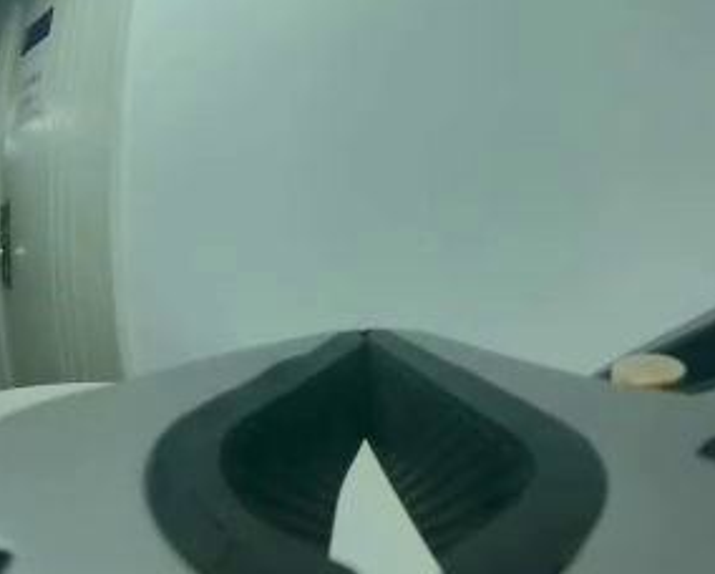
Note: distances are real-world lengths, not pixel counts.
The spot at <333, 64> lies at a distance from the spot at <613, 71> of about 34.7 cm.
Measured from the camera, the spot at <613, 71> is 31.8 cm away.
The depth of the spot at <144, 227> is 65.1 cm.
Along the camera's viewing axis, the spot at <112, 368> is 79.9 cm out.
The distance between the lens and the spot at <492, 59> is 36.2 cm.
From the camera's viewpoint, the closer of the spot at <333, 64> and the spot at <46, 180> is the spot at <333, 64>.
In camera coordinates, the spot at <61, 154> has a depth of 74.6 cm.
